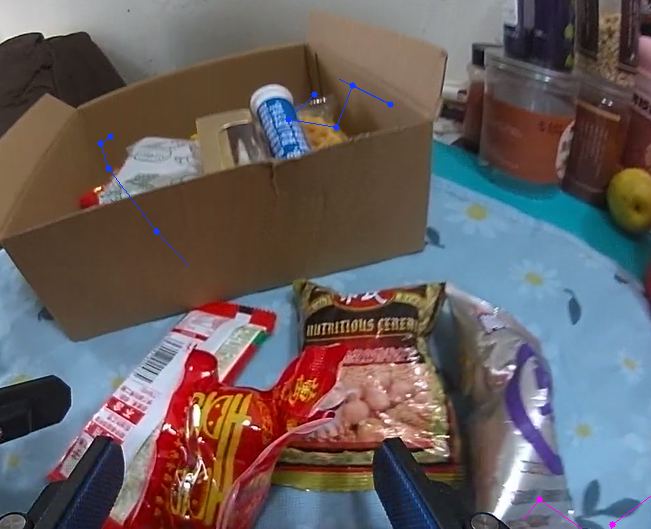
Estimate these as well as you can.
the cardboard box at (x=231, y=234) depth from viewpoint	19.2 cm
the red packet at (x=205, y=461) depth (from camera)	12.2 cm
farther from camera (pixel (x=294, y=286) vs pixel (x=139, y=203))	Pixel (x=294, y=286)
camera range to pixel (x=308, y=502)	13.6 cm
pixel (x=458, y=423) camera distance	14.1 cm
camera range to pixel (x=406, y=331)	15.8 cm
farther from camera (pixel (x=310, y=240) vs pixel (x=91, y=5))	Pixel (x=91, y=5)
